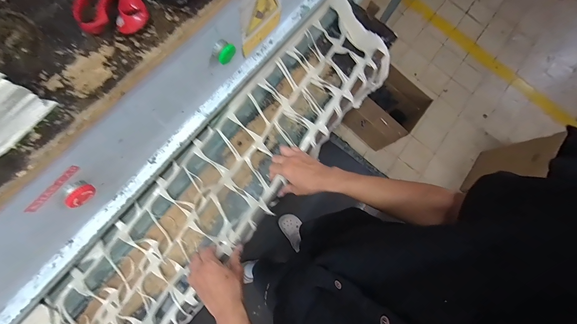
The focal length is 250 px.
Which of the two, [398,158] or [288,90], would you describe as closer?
[288,90]

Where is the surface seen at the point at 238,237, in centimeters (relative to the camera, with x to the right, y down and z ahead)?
(-10.7, 16.2, 53.5)

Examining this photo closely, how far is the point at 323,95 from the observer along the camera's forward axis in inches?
25.79

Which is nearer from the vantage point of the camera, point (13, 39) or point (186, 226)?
point (13, 39)

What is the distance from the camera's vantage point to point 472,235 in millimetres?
364

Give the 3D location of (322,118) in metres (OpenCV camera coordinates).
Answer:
(0.084, -0.108, 0.607)

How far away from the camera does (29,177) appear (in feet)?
0.957

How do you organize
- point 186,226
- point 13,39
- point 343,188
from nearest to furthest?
point 13,39, point 343,188, point 186,226

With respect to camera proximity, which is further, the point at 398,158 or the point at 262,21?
the point at 398,158

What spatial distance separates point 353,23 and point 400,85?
3.054 ft

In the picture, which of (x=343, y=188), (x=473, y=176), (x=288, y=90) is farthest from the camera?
(x=473, y=176)

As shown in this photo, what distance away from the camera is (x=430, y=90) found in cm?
192.9

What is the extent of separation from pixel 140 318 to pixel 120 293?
66 millimetres

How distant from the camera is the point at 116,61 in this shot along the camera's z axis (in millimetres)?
323

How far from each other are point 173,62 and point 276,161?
32.0 centimetres

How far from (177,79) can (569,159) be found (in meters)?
1.768

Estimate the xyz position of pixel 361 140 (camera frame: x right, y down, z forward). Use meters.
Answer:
(0.520, -0.155, 1.754)

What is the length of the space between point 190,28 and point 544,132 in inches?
98.56

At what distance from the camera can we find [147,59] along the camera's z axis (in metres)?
0.329

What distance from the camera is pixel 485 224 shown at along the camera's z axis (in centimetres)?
35.1

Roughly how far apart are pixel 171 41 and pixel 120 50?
64mm

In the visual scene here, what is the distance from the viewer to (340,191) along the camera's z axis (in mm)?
495

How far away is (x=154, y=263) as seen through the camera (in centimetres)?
53.1
